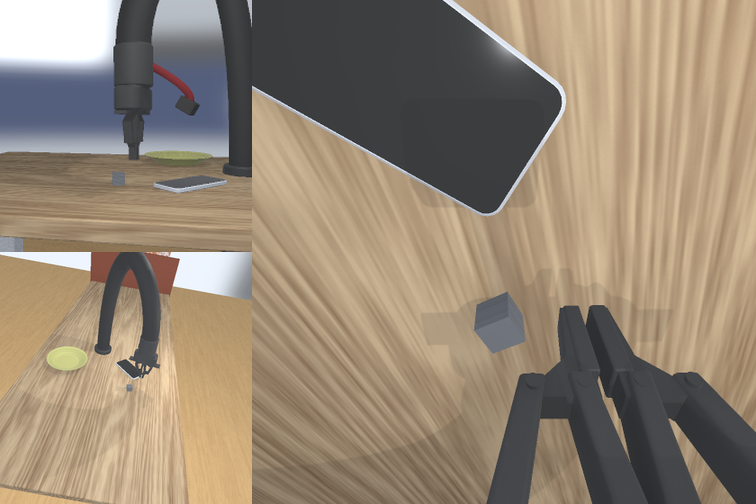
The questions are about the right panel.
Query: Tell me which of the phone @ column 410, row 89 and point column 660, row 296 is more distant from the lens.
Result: Point column 660, row 296.
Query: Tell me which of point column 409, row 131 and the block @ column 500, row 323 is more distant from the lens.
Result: The block @ column 500, row 323.
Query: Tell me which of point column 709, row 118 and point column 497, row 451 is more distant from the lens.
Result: Point column 497, row 451.
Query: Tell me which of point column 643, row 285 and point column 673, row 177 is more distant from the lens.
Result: Point column 643, row 285.
